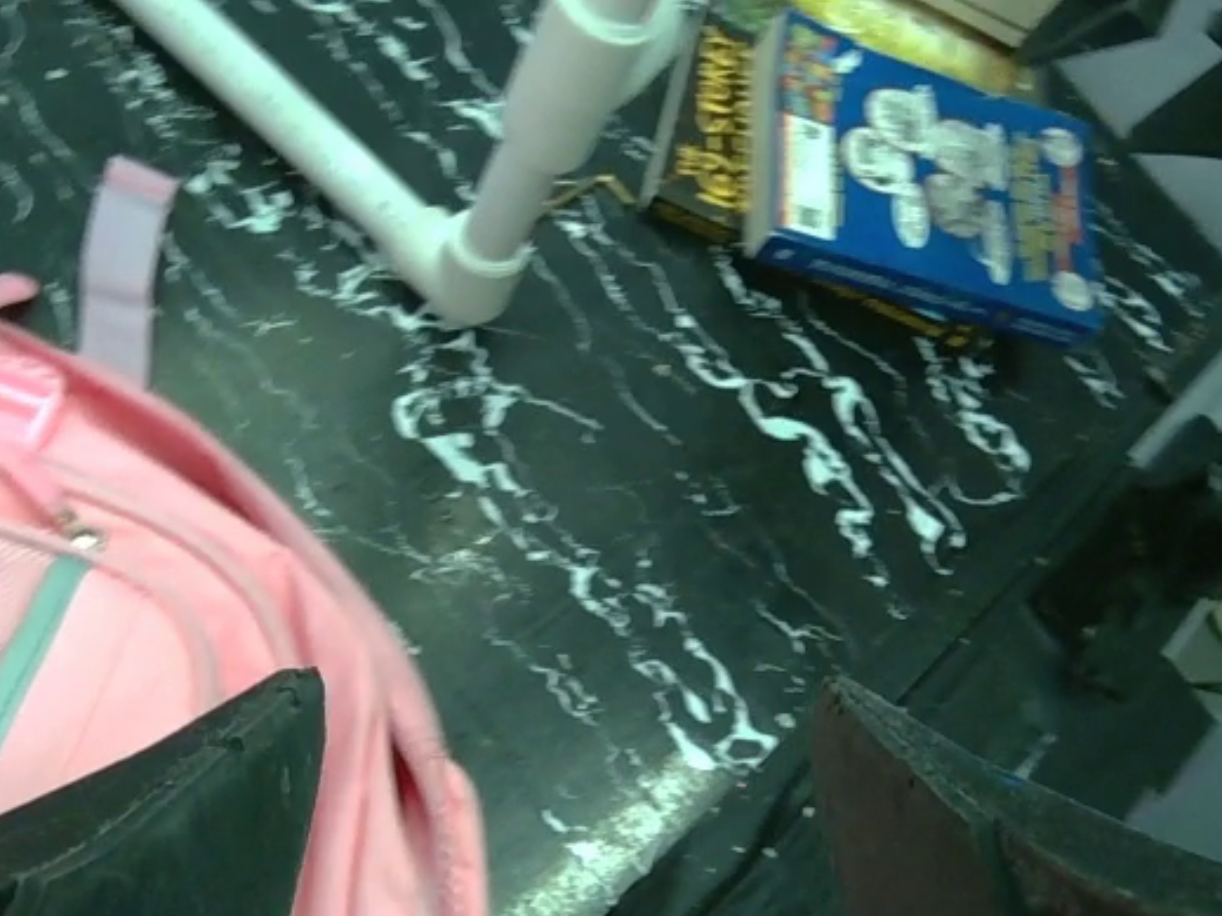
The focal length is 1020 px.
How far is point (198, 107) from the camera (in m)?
0.44
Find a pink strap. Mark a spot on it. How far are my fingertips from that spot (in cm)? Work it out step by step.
Where the fingertips would meet: at (560, 694), depth ≈ 14.9 cm
Pink strap: at (135, 196), depth ≈ 40.8 cm
Forward = object depth - fingertip depth = 40.8 - 14.9 = 25.9 cm
Right of the fingertips ≈ -17.6 cm
Down from the fingertips ≈ -17.0 cm
Total distance = √(forward² + right² + down²) = √(25.9² + (-17.6)² + (-17.0)²) = 35.6 cm
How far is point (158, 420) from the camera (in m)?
0.36
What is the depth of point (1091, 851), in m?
0.08
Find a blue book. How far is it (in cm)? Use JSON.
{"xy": [917, 180], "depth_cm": 52.0}
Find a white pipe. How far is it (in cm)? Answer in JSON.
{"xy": [599, 50], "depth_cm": 30.2}
